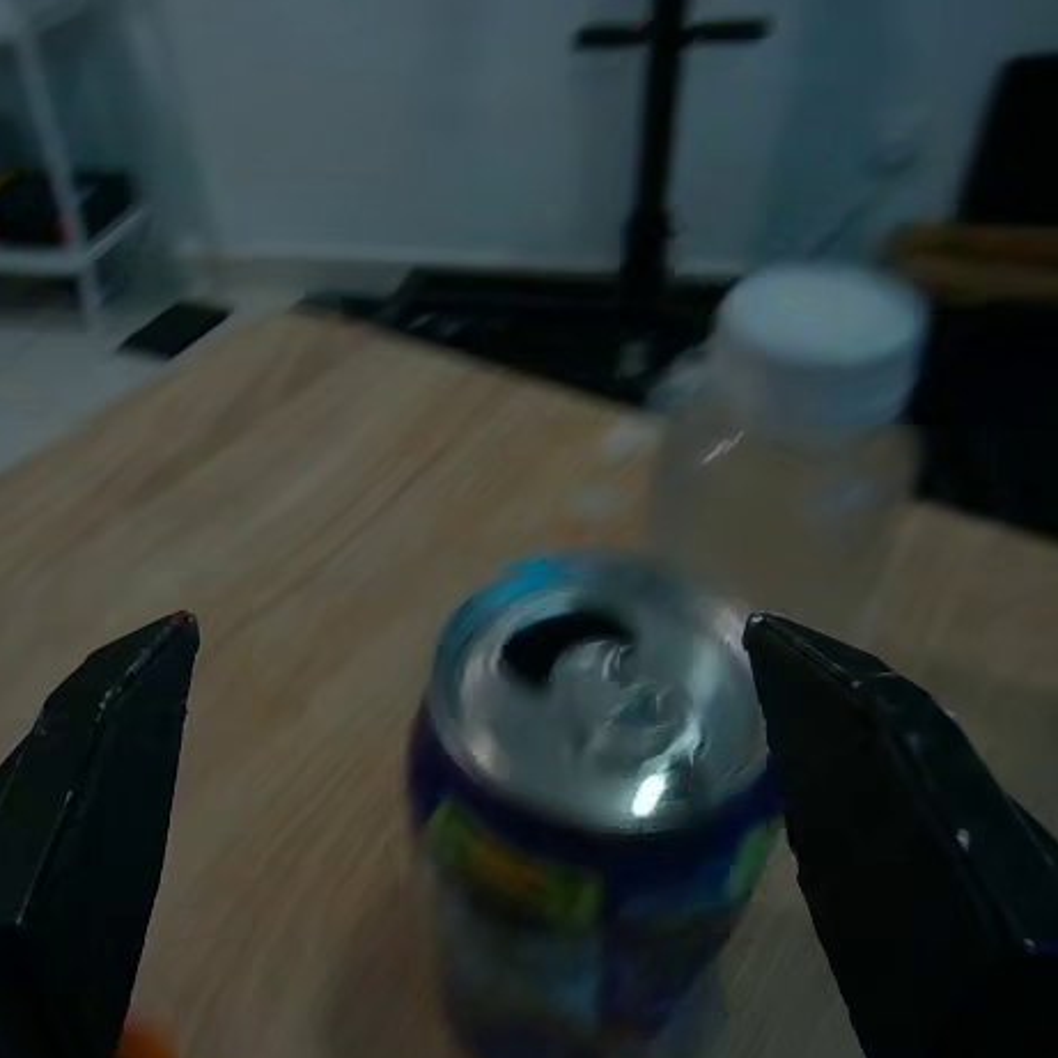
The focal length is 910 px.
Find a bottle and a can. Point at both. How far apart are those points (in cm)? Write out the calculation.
Bottle: at (783, 471), depth: about 17.5 cm
Can: at (595, 808), depth: about 12.1 cm
Difference across the image: about 6.8 cm
Depth difference = 17.5 - 12.1 = 5.4 cm
Distance = sqrt(difference across the image^2 + depth difference^2) = sqrt(6.8^2 + 5.4^2) = 8.7 cm
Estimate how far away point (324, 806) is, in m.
0.234
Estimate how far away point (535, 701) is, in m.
0.135
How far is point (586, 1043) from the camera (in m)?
0.149
